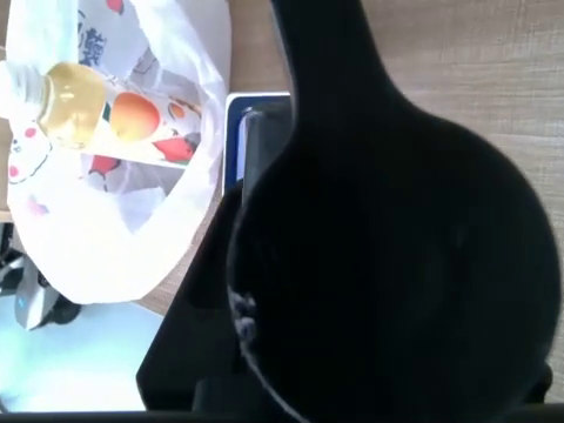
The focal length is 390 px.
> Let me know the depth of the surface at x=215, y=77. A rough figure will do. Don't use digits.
Thirty-three centimetres.
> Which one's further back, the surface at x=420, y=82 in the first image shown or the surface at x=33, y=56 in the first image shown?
The surface at x=33, y=56 in the first image shown.
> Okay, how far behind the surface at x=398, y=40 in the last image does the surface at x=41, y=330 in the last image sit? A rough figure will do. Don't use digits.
One hundred seventy-six centimetres.
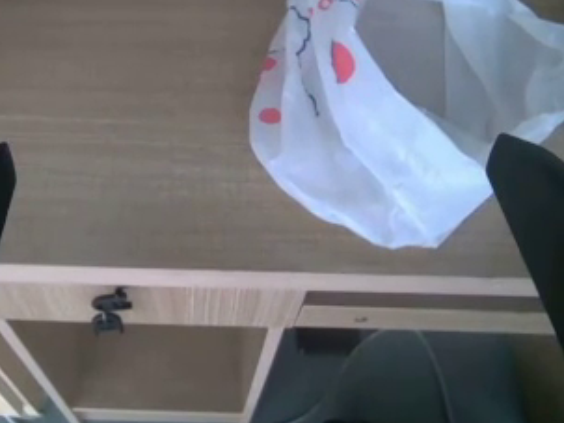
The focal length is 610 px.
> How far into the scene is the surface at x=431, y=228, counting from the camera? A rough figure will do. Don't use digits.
Forty-two centimetres.
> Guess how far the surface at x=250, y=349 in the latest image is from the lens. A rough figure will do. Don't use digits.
Eighty-three centimetres.
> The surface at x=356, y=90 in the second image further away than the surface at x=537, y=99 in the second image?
No.
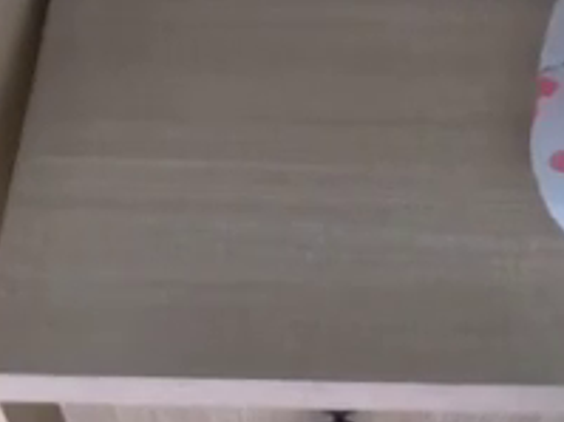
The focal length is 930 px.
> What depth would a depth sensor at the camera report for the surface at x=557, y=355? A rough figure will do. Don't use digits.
Forty-five centimetres.
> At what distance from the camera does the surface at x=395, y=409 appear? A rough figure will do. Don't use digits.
Forty-four centimetres.
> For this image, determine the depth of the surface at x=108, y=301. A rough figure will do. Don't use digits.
Forty-five centimetres.
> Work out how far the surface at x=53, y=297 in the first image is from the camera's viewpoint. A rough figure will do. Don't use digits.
One hundred seventy centimetres.
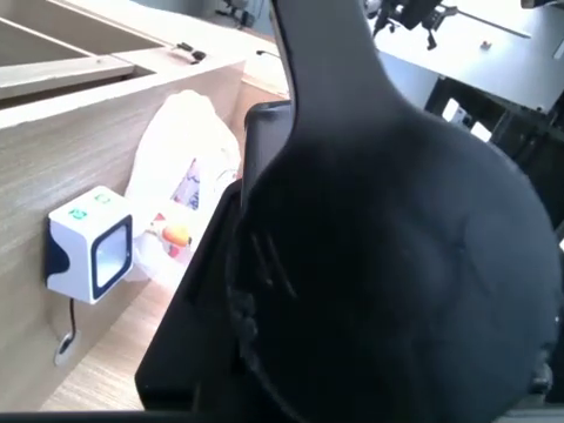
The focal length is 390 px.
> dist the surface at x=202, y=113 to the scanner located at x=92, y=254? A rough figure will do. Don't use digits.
Twenty-six centimetres.
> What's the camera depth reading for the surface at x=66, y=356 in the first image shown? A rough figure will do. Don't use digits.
One hundred eighty-seven centimetres.
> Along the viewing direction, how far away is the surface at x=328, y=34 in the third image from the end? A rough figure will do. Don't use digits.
Forty-one centimetres.
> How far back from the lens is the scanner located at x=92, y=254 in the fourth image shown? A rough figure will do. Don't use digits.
Forty-three centimetres.
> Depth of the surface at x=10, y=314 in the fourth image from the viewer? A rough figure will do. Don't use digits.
Forty-three centimetres.
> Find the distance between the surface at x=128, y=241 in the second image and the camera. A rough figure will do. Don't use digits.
Forty-two centimetres.
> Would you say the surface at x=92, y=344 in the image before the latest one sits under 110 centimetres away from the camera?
Yes.
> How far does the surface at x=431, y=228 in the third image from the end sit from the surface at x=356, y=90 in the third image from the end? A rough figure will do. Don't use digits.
Ten centimetres.
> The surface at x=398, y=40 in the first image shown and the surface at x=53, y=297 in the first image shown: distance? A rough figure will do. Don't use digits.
One hundred eighty-eight centimetres.
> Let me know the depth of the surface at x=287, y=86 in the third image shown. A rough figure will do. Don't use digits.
Fifty-five centimetres.
